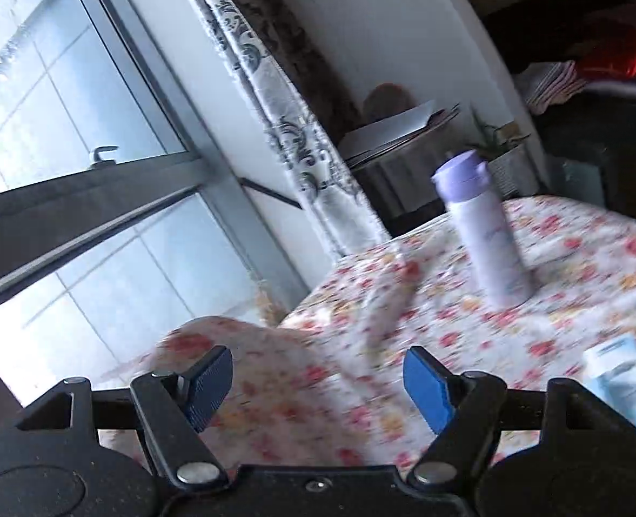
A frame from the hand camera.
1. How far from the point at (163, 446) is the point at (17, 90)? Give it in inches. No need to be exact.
Roughly 65 inches
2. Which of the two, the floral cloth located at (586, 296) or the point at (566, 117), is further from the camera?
The point at (566, 117)
